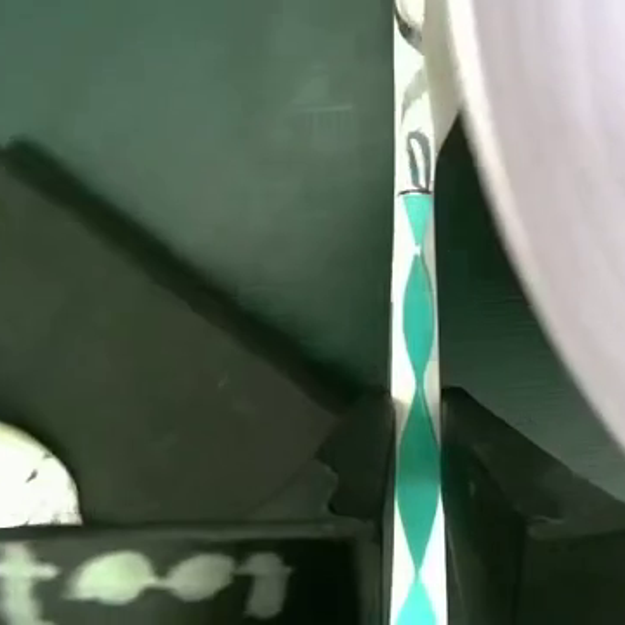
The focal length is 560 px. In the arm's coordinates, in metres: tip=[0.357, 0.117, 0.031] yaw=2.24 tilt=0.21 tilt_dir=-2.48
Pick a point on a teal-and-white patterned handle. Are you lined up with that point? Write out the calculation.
Teal-and-white patterned handle: pixel (415, 375)
Going straight down, the gripper lands at: (411, 378)
Offset right in the picture ≈ -0.003 m
Offset up in the picture ≈ 0.011 m
Picture right, in the arm's axes = (cos(yaw), sin(yaw)) = (cos(2.24), sin(2.24)) = (-0.620, 0.784)
Picture up, in the arm's axes = (-sin(yaw), cos(yaw)) = (-0.784, -0.620)
Move = offset right * picture right + offset up * picture up = -0.003 * (-0.620, 0.784) + 0.011 * (-0.784, -0.620) = (-0.007, -0.009) m
New position = tip + move = (0.357, 0.117) + (-0.007, -0.009) = (0.350, 0.108) m
Distance to move = sqrt((-0.007)^2 + (-0.009)^2) = 0.011 m
Lined up (within 0.02 m)? 0.011 < 0.02, so yes
